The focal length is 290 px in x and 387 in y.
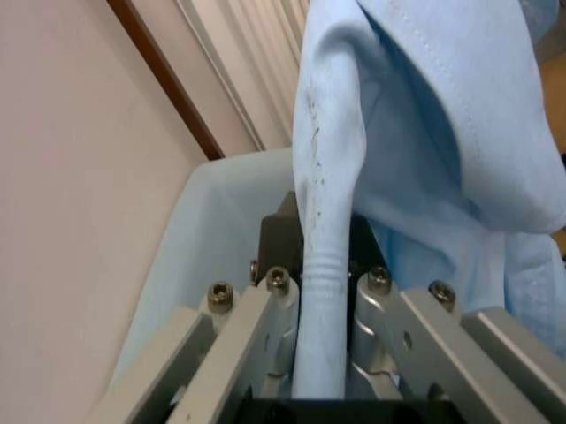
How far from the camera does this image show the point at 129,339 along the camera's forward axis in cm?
48.9

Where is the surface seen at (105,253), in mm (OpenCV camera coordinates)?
(-299, 49, 484)

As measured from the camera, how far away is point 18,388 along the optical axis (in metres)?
0.34

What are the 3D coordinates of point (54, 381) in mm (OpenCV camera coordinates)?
(-300, 165, 375)

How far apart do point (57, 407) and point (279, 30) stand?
3.353 ft

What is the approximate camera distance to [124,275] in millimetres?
506

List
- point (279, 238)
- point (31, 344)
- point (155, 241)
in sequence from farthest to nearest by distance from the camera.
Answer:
1. point (155, 241)
2. point (31, 344)
3. point (279, 238)

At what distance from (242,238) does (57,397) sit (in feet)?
1.50

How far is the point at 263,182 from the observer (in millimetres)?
747

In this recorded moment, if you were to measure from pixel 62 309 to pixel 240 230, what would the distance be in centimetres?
42.0

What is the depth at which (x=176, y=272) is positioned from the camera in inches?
22.70

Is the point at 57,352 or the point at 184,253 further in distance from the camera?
the point at 184,253

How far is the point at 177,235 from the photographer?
2.078ft

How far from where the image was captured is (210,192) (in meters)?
0.73

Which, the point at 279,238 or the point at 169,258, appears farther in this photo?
the point at 169,258

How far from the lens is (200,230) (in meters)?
0.66

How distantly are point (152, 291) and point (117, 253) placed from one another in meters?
0.08

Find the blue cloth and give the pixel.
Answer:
(325, 265)
